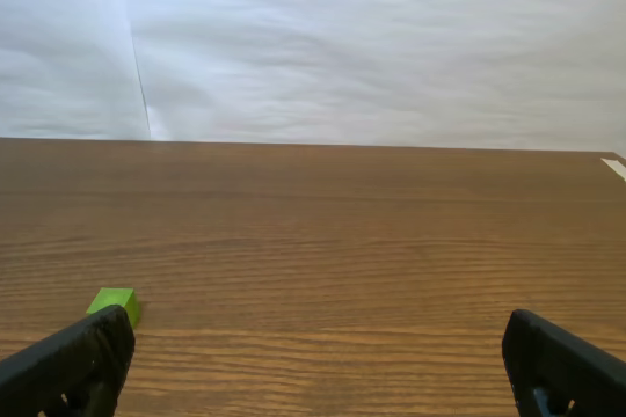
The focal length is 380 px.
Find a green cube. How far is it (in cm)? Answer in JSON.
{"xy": [113, 295], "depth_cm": 30.4}
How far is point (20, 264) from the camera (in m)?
0.366
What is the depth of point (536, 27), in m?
0.555
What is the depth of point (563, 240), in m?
0.439
